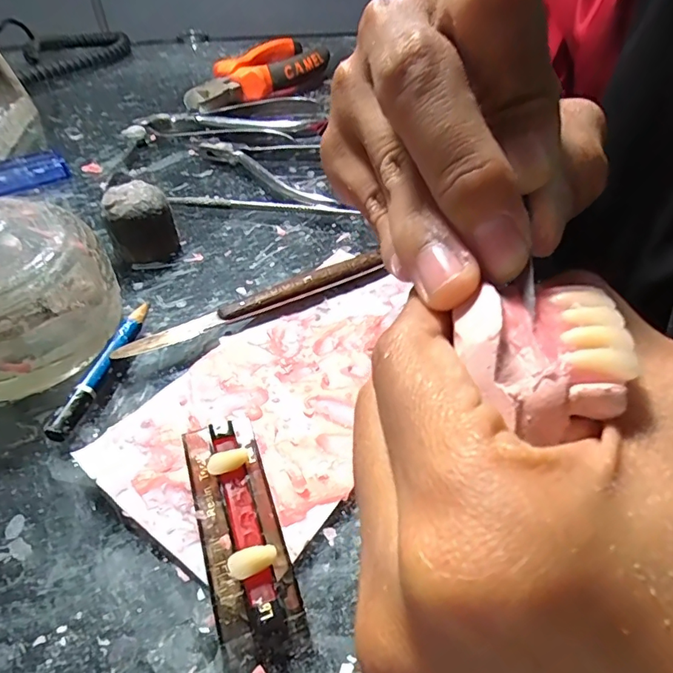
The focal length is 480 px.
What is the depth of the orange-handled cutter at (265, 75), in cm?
38.3
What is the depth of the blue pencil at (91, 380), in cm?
18.1
